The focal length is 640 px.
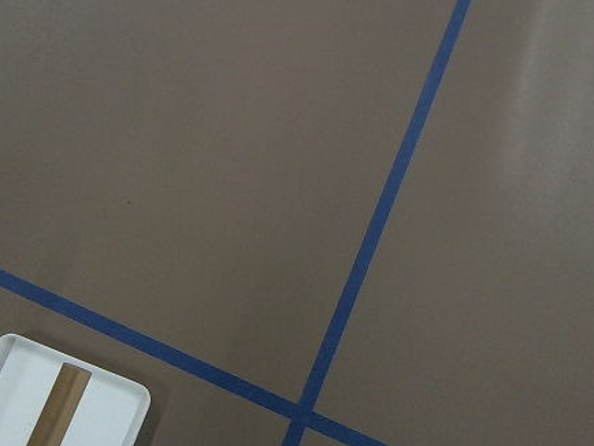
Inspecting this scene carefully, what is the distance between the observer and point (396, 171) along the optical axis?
1.500 ft

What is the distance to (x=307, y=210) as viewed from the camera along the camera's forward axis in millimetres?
445

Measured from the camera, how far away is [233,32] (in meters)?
0.478

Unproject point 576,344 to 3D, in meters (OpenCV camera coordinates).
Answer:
(0.184, 0.080, 0.434)

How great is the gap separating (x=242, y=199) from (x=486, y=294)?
0.177 meters

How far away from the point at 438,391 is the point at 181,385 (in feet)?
0.542

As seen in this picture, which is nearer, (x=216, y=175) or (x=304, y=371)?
(x=304, y=371)

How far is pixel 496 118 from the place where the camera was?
0.473 m

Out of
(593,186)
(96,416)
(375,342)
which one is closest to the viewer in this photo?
(96,416)

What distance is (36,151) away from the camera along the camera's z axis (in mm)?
442

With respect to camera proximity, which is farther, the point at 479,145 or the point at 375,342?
the point at 479,145

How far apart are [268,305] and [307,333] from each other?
3.1 centimetres

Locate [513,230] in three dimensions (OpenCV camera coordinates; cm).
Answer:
(15.0, 0.5, 45.2)

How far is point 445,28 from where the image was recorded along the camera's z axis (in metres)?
0.491

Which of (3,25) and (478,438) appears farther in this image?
(3,25)

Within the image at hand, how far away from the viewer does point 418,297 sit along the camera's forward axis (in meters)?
0.434

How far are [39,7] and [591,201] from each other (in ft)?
1.417

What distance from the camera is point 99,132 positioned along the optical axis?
44.9 cm

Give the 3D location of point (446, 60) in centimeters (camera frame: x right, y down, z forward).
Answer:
(11.3, -12.3, 48.3)

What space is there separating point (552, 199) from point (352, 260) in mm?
150

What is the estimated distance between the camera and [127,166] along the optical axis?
44.4 cm

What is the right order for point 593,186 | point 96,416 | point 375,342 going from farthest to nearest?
point 593,186, point 375,342, point 96,416

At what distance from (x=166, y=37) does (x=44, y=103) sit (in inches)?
4.03
